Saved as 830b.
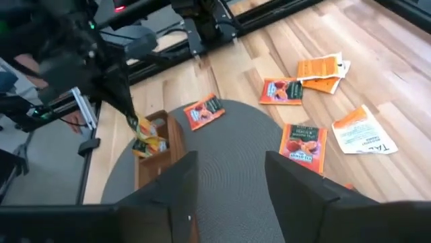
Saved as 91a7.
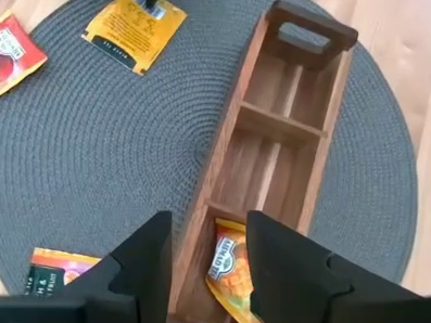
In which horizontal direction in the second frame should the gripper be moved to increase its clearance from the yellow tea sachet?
Right.
